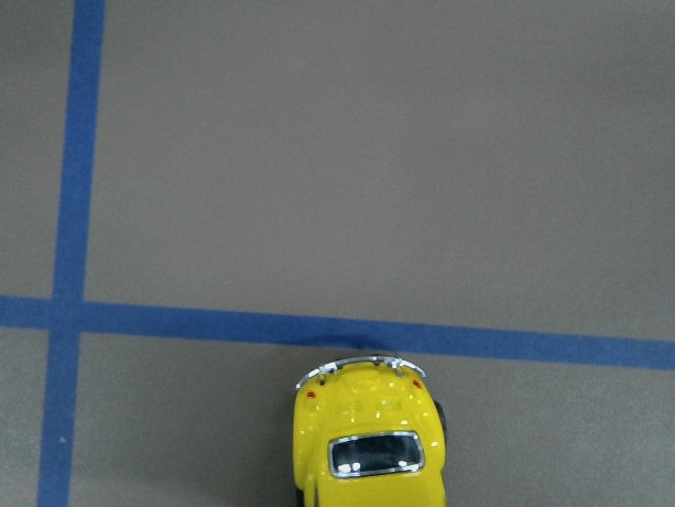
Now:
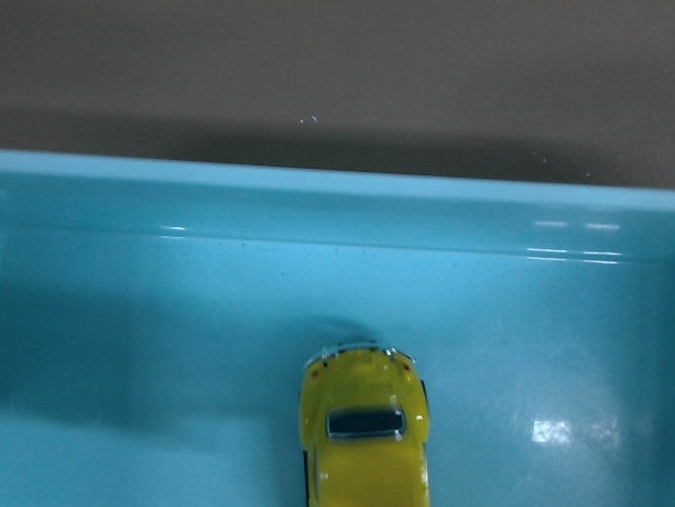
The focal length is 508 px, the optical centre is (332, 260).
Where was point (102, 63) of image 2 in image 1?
out of view
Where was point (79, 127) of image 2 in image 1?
out of view
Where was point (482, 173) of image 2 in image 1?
out of view
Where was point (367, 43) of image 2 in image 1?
out of view
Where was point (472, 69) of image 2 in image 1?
out of view
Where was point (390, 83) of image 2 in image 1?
out of view
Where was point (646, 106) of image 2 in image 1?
out of view
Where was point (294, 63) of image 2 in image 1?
out of view
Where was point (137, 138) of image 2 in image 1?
out of view
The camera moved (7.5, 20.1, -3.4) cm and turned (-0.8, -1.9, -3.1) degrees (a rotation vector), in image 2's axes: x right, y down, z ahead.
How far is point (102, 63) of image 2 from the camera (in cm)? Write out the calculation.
Same point in image 1: out of view, so can't triangulate
Depth ≈ 20.7 cm
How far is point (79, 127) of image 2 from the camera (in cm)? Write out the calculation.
Same point in image 1: out of view, so can't triangulate
Depth ≈ 20.6 cm
